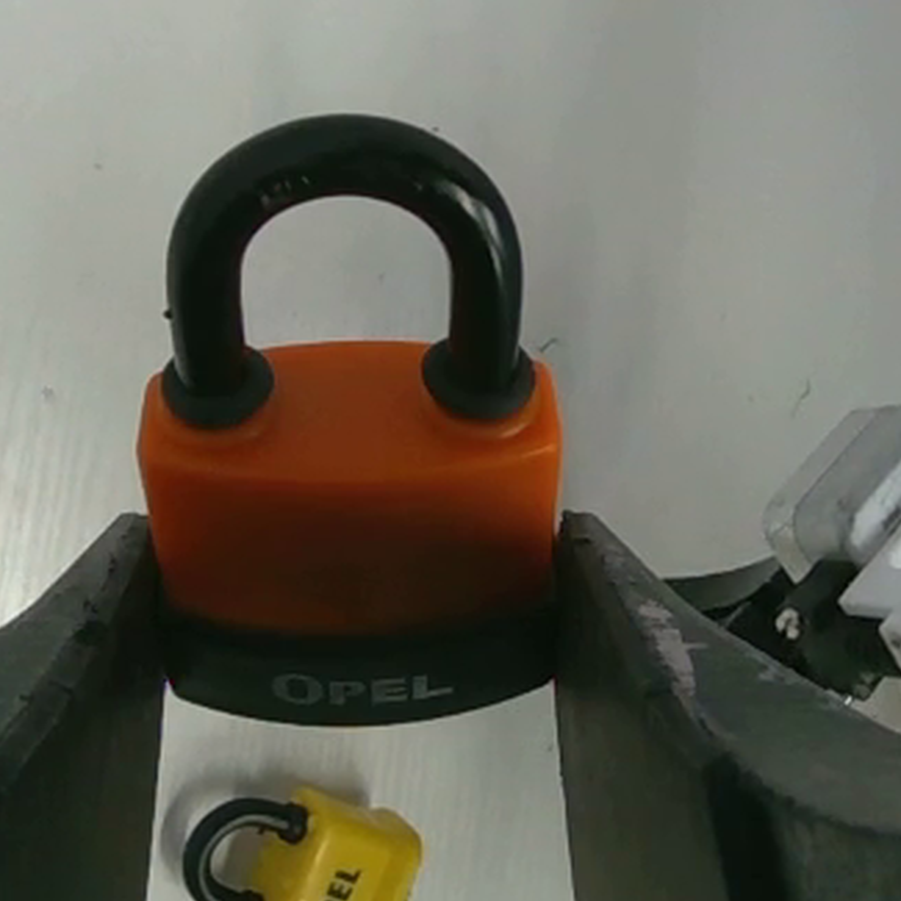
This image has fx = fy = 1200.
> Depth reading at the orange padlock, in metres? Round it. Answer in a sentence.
The distance between the lens and the orange padlock is 0.12 m.
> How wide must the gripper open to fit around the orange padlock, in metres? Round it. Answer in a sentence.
Measured across, the orange padlock comes to 0.04 m.
